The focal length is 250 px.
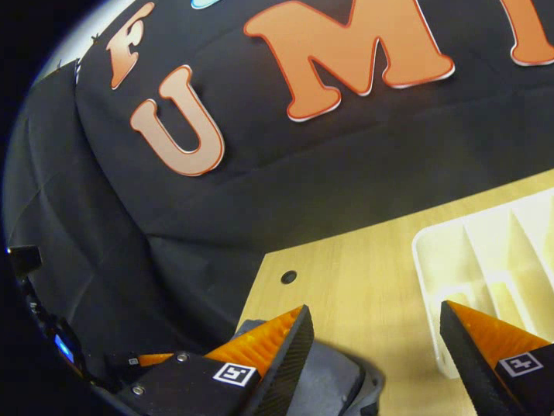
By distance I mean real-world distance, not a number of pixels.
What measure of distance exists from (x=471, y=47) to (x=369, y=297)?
2.183ft

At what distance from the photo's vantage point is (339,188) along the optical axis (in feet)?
2.063

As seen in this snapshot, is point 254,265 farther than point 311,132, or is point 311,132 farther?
point 254,265

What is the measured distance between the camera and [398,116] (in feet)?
1.494

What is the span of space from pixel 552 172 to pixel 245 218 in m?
0.966

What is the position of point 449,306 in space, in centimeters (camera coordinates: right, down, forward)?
(9.7, 6.9, 11.1)

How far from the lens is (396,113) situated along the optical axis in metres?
0.453

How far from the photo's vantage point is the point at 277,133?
0.562 metres

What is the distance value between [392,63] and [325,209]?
18.08 inches

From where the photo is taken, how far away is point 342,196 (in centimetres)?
64.4

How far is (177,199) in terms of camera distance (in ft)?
2.614

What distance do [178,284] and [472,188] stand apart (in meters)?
1.108

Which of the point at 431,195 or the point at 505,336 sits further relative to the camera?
the point at 431,195

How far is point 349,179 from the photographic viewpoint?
60.6 cm

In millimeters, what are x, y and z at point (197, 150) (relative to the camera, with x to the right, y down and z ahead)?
(-229, -173, 653)

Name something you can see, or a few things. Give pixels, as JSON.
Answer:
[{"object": "white bookshelf", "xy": [535, 263]}]

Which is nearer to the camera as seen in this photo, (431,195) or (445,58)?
(445,58)

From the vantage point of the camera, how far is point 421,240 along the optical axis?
316 millimetres
